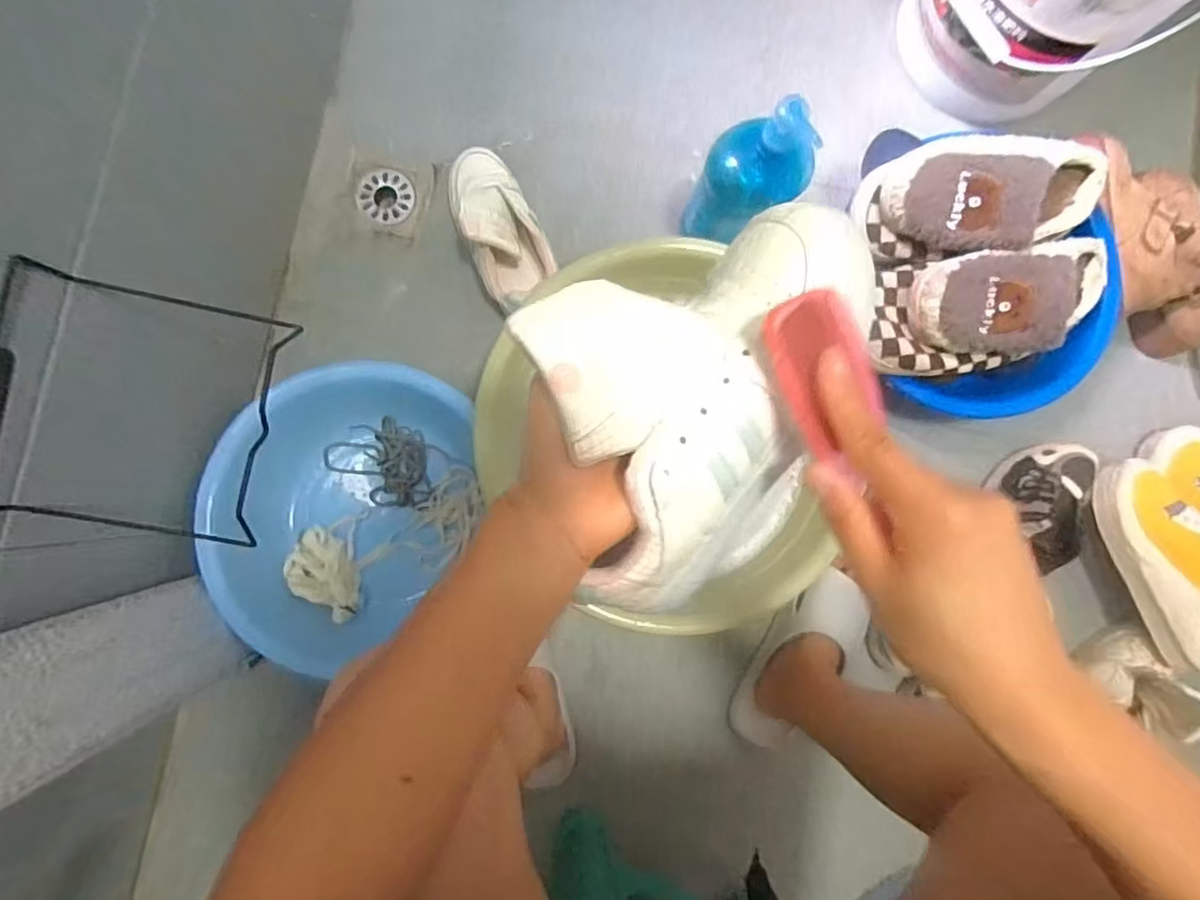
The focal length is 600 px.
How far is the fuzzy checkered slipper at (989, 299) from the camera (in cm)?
64.9
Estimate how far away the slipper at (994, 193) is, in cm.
66.2
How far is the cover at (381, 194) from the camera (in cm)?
78.1
